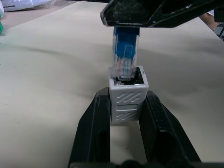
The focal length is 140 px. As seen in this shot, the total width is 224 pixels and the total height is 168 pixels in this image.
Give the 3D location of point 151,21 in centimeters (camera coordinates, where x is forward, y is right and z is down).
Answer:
(5.7, 1.6, -2.6)

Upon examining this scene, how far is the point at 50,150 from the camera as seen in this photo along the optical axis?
8.6 cm

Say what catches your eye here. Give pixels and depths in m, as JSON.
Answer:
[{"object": "white coupler", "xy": [127, 98], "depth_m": 0.077}]

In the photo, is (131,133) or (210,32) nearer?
(131,133)

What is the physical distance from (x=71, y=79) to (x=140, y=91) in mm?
93

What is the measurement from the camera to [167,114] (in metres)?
0.07

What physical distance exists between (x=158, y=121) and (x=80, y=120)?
3.7 cm

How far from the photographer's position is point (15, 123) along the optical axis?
3.98 inches

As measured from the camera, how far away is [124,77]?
7.4 cm

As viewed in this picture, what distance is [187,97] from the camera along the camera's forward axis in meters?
0.13

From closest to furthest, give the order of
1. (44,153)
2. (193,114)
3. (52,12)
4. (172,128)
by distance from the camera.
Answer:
(172,128)
(44,153)
(193,114)
(52,12)

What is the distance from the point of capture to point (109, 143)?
6.4 centimetres

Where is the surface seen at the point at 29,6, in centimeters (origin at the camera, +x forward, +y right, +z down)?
(35.3, -21.5, -20.2)

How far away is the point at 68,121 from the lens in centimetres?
10.3

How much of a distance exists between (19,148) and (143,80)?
8.8 cm

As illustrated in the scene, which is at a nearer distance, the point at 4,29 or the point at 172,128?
the point at 172,128

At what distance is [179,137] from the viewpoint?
59 millimetres

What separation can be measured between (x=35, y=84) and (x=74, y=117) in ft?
0.21
